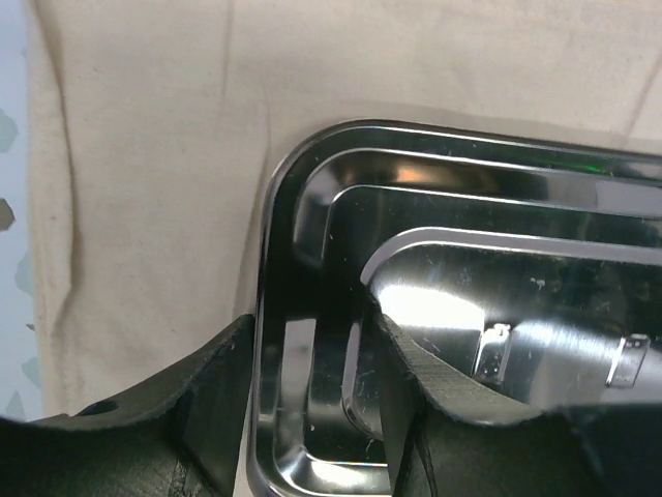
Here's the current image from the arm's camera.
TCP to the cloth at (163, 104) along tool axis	38 millimetres
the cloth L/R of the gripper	left
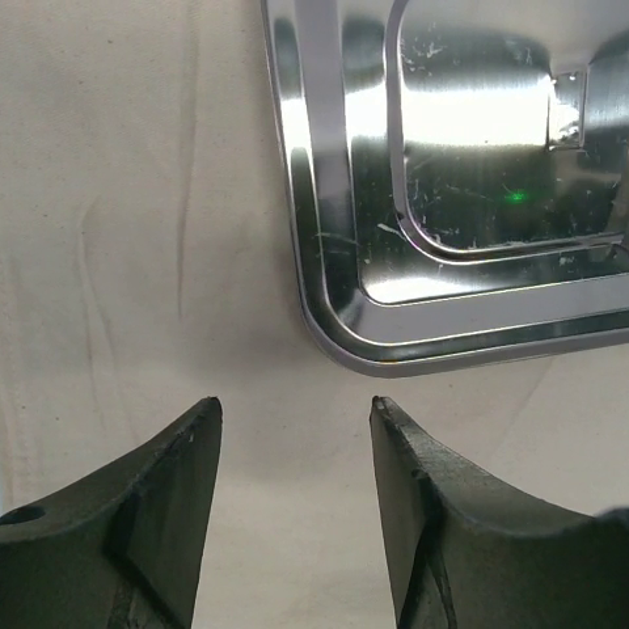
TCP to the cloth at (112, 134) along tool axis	62 millimetres
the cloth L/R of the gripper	left
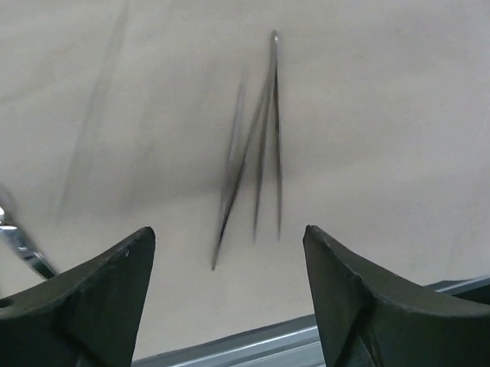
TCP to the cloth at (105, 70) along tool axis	76 millimetres
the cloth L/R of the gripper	left
